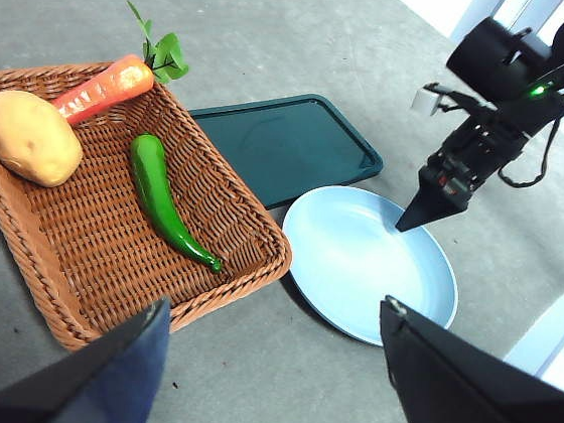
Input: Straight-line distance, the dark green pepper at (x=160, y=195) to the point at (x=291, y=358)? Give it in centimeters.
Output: About 18.4 cm apart.
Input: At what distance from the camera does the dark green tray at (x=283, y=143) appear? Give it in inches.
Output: Somewhere near 22.7 in.
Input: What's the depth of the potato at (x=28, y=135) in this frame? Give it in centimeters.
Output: Close to 36.7 cm.
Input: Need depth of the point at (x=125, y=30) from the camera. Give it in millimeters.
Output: The camera is 622 mm from the point at (x=125, y=30).
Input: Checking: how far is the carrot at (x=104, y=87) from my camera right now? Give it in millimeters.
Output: Approximately 434 mm.
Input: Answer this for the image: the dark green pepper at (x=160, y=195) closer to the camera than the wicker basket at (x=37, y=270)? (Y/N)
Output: N
